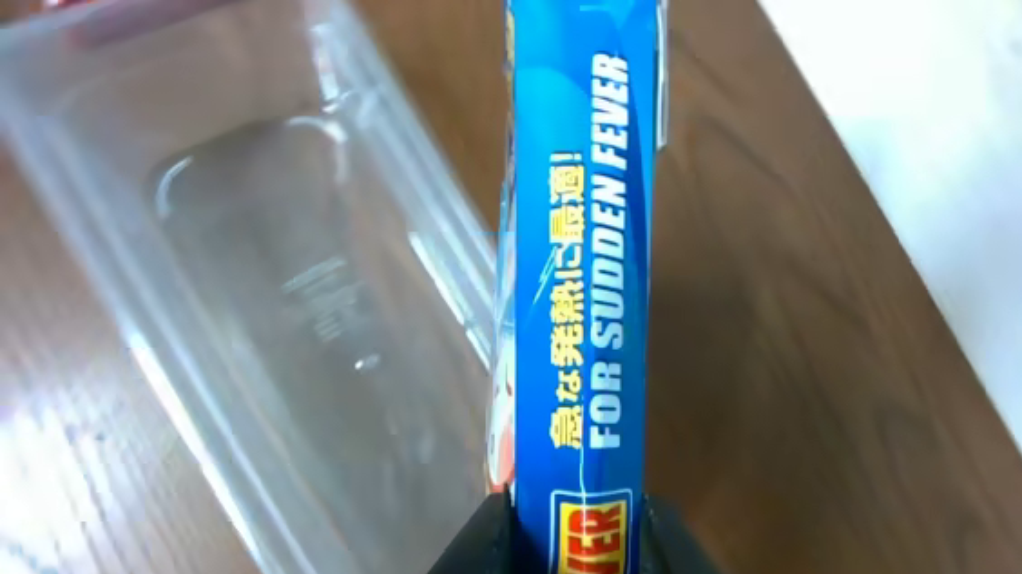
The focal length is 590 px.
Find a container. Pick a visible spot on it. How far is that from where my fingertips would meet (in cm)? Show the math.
Where the fingertips would meet: at (573, 539), depth ≈ 9.5 cm
Container: at (260, 209), depth ≈ 31.8 cm
Ahead = object depth - fingertip depth = 31.8 - 9.5 = 22.3 cm
Right of the fingertips ≈ -17.1 cm
Down from the fingertips ≈ -9.7 cm
Total distance = √(ahead² + right² + down²) = √(22.3² + (-17.1)² + (-9.7)²) = 29.7 cm
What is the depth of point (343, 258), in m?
0.326
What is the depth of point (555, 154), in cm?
8.1
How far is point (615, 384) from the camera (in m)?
0.081
